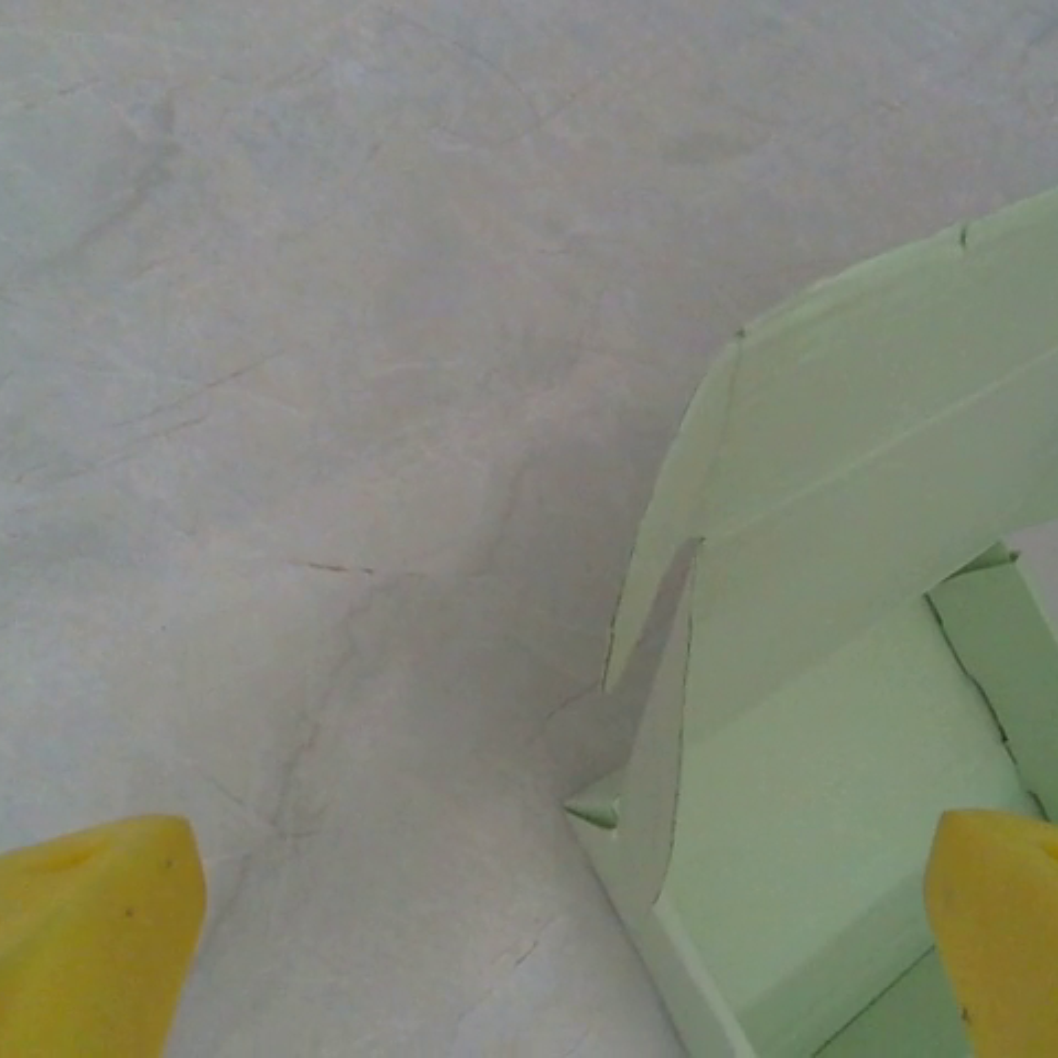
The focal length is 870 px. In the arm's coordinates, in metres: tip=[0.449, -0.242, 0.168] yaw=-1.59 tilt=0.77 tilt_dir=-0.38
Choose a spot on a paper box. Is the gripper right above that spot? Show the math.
Paper box: at (865, 677)
Where the gripper would land: (379, 801)
Offset right in the picture ≈ 0.153 m
Offset up in the picture ≈ 0.036 m
Picture right, in the arm's axes = (cos(yaw), sin(yaw)) = (cos(-1.59), sin(-1.59)) = (-0.019, -1.000)
Picture up, in the arm's axes = (-sin(yaw), cos(yaw)) = (1.000, -0.019)
Move = offset right * picture right + offset up * picture up = 0.153 * (-0.019, -1.000) + 0.036 * (1.000, -0.019) = (0.033, -0.154) m
Goal = tip + move = (0.449, -0.242) + (0.033, -0.154) = (0.482, -0.396) m
Distance to move = sqrt(0.033^2 + (-0.154)^2) = 0.157 m
Lined up (within 0.02 m)? 0.157 >= 0.02, so no
